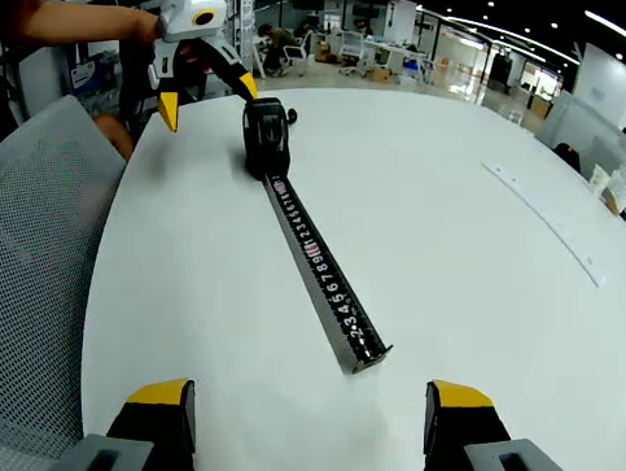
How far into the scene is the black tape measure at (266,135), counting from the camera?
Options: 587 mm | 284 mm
284 mm

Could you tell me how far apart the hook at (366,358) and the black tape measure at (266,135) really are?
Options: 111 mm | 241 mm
241 mm

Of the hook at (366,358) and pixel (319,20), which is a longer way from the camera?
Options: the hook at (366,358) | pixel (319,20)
pixel (319,20)

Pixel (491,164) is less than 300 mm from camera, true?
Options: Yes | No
No

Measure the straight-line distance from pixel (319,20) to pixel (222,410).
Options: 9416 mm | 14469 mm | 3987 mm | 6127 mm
6127 mm

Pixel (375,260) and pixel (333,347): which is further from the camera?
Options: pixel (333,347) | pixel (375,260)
pixel (375,260)

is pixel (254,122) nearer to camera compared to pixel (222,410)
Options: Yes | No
No

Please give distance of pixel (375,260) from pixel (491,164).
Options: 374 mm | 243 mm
374 mm

